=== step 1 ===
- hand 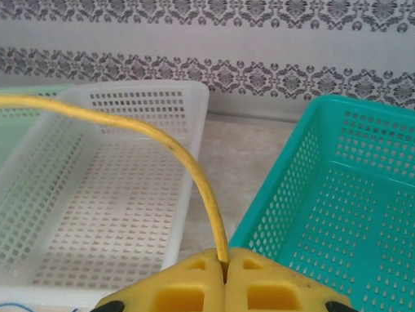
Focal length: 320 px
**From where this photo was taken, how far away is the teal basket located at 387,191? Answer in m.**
0.447

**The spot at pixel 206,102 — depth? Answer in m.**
0.481

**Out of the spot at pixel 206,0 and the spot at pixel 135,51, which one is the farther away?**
spot at pixel 135,51

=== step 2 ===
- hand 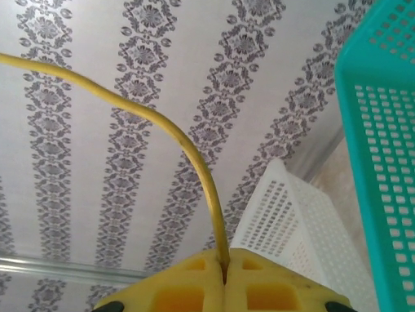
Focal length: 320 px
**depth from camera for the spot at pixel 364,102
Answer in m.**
0.340

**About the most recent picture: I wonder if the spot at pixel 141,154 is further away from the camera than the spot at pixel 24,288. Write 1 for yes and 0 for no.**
0

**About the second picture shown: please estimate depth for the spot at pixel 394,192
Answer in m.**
0.285

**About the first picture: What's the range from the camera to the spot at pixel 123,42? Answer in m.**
0.596

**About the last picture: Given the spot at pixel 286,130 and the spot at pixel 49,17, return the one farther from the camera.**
spot at pixel 286,130

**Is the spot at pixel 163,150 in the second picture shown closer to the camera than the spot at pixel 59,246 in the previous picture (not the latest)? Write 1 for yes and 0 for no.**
0

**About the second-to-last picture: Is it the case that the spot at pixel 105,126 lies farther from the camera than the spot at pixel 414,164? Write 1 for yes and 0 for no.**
1

